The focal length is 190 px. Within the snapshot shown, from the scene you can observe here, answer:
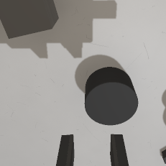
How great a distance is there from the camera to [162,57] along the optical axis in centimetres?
16.9

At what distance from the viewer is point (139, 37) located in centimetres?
15.9

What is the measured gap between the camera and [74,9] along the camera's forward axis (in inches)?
5.86

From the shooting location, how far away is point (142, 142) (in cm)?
22.5

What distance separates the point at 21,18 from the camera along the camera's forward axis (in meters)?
0.124

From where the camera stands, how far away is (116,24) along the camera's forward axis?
15.4 centimetres

